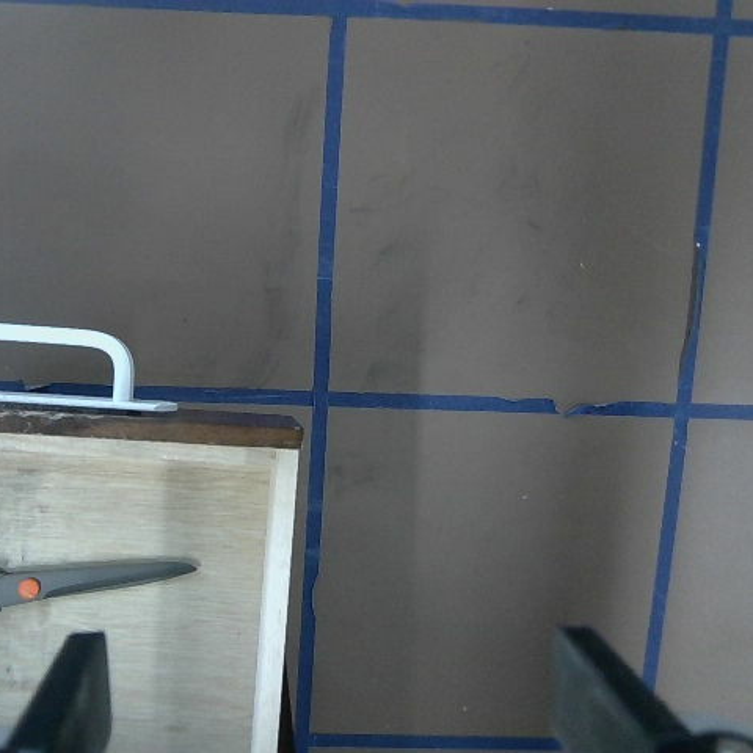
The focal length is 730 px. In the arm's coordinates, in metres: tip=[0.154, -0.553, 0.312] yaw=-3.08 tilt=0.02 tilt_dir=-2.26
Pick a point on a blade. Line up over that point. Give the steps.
Blade: pixel (21, 587)
Going straight down, the gripper lands at: (294, 484)
Gap right in the image ~ -0.133 m
Gap up in the image ~ -0.056 m
Image right, in the arm's axes = (cos(yaw), sin(yaw)) = (cos(-3.08), sin(-3.08)) = (-0.998, -0.062)
Image up, in the arm's axes = (-sin(yaw), cos(yaw)) = (0.062, -0.998)
Move = gap right * image right + gap up * image up = -0.133 * (-0.998, -0.062) + (-0.056) * (0.062, -0.998) = (0.129, 0.064) m
Target = tip + move = (0.154, -0.553) + (0.129, 0.064) = (0.283, -0.489) m
Distance to move = sqrt(0.129**2 + 0.064**2) = 0.144 m
Lined up before moving (within 0.02 m)? 0.144 >= 0.02, so no
